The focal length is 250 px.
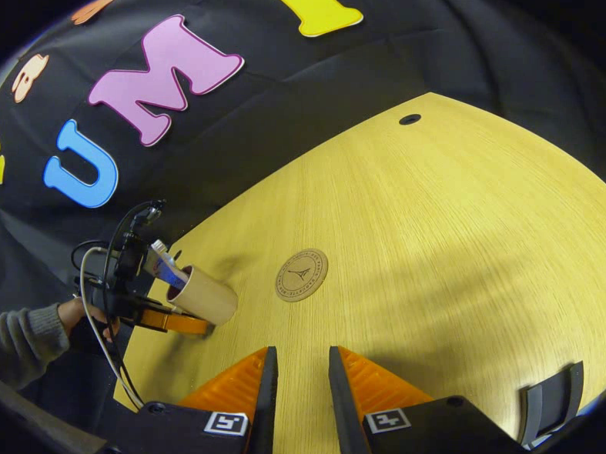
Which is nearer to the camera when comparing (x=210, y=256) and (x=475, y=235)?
(x=475, y=235)

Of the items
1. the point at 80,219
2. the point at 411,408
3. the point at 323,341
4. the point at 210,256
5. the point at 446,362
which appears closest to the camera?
the point at 411,408

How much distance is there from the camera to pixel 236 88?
49.4cm

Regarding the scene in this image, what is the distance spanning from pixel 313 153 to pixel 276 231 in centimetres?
29.5

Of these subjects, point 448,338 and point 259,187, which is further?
point 259,187

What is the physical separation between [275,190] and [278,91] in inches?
11.31

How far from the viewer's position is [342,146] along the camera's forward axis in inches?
21.92

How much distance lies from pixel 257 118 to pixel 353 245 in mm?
462

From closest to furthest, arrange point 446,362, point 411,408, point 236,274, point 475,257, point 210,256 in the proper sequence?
point 411,408 < point 446,362 < point 475,257 < point 236,274 < point 210,256

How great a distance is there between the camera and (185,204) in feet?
2.446

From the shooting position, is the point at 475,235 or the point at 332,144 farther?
the point at 332,144

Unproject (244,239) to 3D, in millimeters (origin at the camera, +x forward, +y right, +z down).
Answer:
(519, -125, 30)

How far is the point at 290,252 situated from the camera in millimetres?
386

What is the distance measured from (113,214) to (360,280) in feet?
2.850

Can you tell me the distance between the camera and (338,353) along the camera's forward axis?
0.128 m

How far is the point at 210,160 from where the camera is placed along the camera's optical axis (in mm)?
640

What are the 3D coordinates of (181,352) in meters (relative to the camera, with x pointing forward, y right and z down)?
(0.366, -0.226, 0.265)

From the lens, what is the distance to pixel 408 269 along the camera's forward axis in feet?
0.761

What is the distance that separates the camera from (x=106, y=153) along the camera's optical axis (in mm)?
534

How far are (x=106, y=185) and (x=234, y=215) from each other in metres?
0.469

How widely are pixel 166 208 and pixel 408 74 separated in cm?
86.3

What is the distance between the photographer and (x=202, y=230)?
763mm

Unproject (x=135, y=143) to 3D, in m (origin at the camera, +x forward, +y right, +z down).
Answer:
(0.542, -0.461, -0.278)
